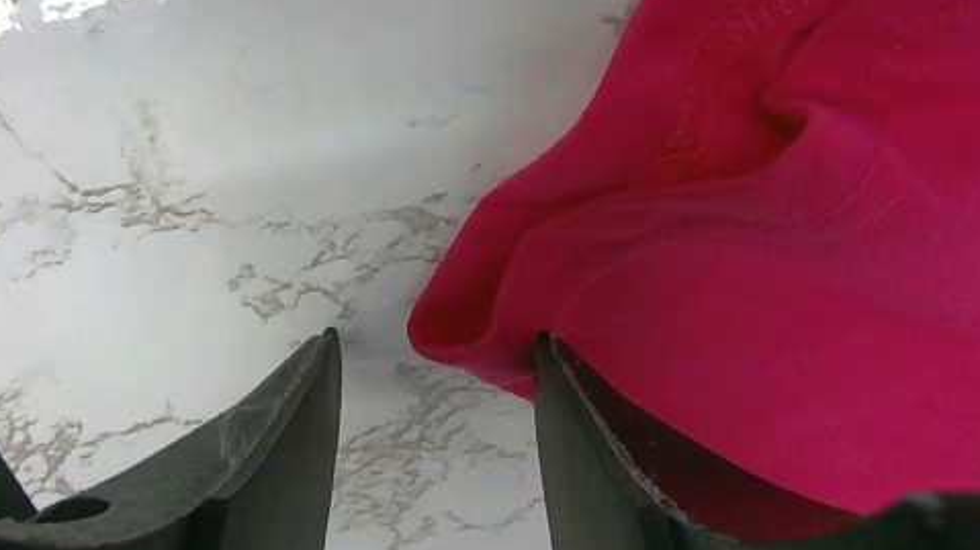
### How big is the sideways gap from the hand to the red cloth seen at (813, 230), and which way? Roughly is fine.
In the left-right direction, the red cloth is displaced from the claw by 0.06 m right.

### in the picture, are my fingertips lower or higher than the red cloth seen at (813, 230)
The fingertips are lower in the picture.

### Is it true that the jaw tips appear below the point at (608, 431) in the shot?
No.

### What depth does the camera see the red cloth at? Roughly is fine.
Measured from the camera, the red cloth is 0.13 m away.

